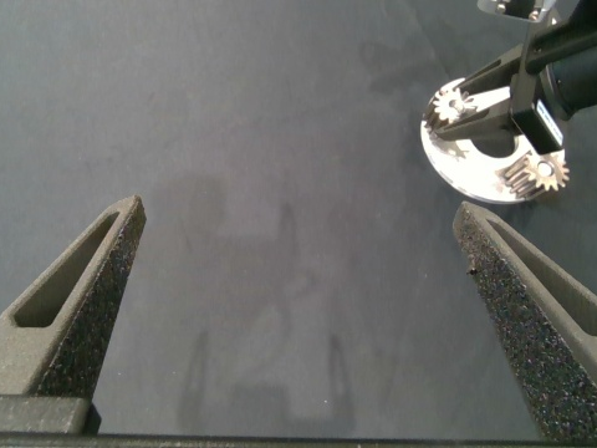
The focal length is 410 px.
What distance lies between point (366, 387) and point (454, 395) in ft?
0.23

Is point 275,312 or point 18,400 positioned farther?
point 275,312

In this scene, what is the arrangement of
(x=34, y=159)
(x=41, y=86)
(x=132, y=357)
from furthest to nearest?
(x=41, y=86) → (x=34, y=159) → (x=132, y=357)

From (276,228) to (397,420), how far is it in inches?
6.89

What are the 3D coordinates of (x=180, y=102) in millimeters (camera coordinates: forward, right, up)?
(375, -112, 115)

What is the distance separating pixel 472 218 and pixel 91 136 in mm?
342

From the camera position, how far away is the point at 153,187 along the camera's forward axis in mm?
345

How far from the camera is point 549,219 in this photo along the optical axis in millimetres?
379

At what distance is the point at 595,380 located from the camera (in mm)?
75

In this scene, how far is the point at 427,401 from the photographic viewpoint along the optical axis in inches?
12.44

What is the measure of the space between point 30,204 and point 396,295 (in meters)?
0.32

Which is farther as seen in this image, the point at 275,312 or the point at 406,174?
the point at 406,174

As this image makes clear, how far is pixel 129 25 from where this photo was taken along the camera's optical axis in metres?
0.40

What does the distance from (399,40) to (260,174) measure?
21.3 centimetres

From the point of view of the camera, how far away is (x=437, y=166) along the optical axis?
0.38 metres

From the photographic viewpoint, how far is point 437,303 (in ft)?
1.12

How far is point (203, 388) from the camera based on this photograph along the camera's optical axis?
11.77 inches

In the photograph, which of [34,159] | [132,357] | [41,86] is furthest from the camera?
[41,86]

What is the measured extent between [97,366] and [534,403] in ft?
0.31

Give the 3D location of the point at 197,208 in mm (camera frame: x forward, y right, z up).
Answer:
(343, -88, 13)

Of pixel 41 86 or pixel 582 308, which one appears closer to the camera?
pixel 582 308

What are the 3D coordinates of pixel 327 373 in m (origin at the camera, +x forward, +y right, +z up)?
(0.313, 0.022, -0.116)

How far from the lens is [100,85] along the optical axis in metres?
0.37
